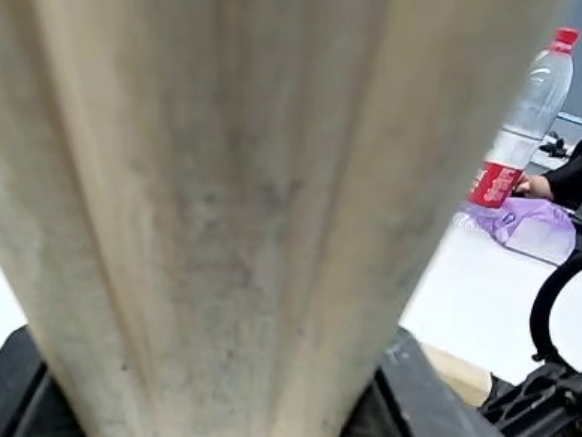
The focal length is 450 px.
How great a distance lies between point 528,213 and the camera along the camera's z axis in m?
0.826

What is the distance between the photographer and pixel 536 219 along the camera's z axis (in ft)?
2.728

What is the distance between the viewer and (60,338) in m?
0.051

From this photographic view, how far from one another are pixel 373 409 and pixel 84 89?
0.052 m

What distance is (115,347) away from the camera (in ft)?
0.169

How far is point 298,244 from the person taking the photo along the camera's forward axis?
0.047 metres

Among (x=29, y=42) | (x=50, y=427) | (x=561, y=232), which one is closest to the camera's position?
(x=29, y=42)

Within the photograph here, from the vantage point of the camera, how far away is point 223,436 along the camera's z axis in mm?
63

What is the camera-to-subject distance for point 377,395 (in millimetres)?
61

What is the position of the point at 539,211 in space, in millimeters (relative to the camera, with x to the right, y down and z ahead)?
(403, -5, 826)

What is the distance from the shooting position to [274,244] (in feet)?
0.152

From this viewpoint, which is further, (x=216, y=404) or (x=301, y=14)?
(x=216, y=404)

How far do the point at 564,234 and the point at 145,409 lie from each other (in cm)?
91.4

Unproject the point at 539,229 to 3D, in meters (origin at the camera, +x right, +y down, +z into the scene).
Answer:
(0.410, 0.025, 0.835)

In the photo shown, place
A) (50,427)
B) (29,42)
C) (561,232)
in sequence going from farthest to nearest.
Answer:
(561,232) → (50,427) → (29,42)

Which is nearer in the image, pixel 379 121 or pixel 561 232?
pixel 379 121

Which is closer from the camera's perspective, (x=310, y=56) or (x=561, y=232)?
(x=310, y=56)

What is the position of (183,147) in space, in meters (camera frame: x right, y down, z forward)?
(-0.009, -0.006, 0.039)

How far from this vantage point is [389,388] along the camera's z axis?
0.060 metres

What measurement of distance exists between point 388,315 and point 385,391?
0.042ft

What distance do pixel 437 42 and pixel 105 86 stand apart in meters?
0.026
